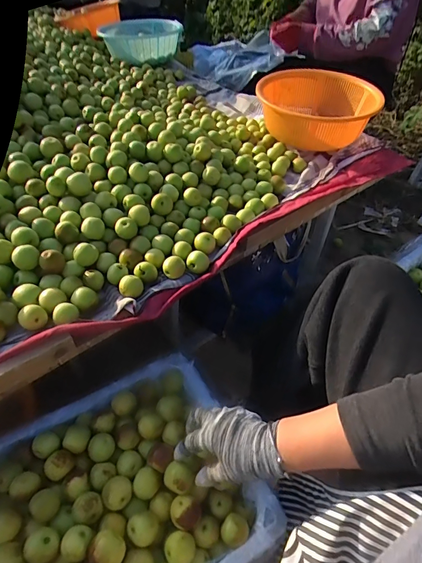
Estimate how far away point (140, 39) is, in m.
1.141
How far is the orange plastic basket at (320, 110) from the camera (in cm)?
84.7
